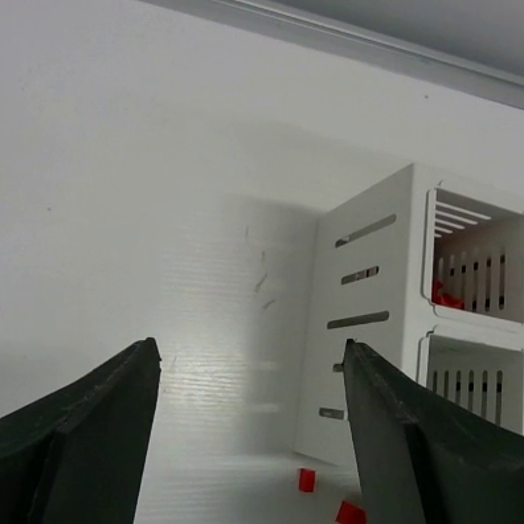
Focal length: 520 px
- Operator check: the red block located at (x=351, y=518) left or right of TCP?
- right
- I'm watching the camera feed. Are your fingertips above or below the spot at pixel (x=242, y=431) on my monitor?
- above
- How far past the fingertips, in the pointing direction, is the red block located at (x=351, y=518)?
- 3.7 centimeters
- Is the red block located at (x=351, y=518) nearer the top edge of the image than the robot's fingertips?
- no
